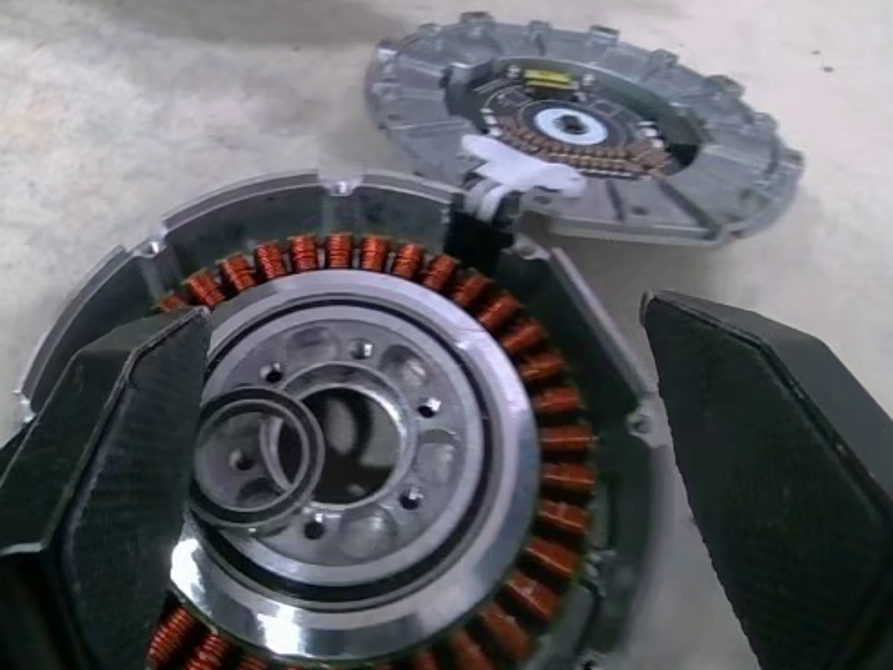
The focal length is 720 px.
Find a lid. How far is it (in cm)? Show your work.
Position in the image: (618, 142)
Endpoints: (369, 104), (801, 157)
Size in the image = sqrt((801 - 369)^2 + (157 - 104)^2) = 435 px
Real size ≈ 8.9 cm
Distance = focal length * real size / size in the image = 720 * 8.9 / 435 = 14.7 cm
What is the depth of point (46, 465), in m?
0.062
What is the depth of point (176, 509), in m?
0.088
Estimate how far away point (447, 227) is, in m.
0.124
